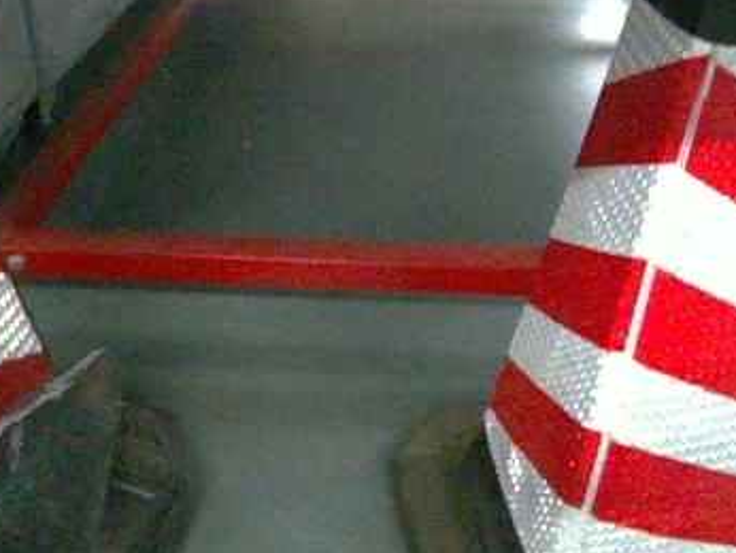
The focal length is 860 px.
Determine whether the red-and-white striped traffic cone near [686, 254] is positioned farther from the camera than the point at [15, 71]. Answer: no
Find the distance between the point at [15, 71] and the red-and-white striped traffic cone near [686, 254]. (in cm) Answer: 107.7 centimetres
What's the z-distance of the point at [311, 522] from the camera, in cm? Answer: 83.0 centimetres
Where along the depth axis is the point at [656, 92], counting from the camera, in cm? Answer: 50.0 centimetres
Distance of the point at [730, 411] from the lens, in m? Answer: 0.580 metres
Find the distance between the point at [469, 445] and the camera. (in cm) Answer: 87.2 centimetres
